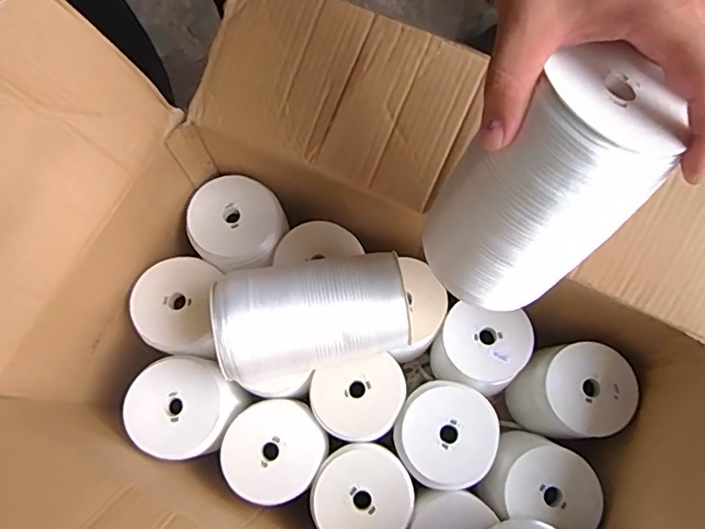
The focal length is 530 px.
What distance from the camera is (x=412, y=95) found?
410 mm

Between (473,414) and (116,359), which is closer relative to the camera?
(473,414)

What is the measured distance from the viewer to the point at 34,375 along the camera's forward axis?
43.1 cm

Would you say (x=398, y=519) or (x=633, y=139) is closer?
(x=633, y=139)

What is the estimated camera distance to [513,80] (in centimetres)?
23.2

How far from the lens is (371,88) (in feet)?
1.37

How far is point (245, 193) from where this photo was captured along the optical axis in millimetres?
526

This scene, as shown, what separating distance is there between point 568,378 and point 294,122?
325 millimetres

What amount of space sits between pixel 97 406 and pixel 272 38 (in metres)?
0.36

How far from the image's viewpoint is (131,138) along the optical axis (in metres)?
0.42

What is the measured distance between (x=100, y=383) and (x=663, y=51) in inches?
20.23

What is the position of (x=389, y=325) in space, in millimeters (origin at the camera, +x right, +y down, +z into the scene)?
(29, 47, 415)

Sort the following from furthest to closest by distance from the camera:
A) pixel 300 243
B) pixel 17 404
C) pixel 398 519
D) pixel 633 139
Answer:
1. pixel 300 243
2. pixel 398 519
3. pixel 17 404
4. pixel 633 139

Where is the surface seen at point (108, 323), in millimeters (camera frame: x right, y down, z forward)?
(-221, 53, 498)

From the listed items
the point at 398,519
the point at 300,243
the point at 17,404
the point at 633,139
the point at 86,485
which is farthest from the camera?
the point at 300,243

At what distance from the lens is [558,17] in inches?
8.74

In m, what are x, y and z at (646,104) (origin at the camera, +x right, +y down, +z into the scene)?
(0.137, -0.074, 0.241)

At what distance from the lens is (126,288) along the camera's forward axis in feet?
1.65

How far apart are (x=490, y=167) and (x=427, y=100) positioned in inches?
6.34

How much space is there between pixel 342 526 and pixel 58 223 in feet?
1.07

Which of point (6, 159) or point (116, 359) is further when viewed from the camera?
point (116, 359)

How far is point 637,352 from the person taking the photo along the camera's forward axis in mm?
455

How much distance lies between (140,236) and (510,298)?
332 mm
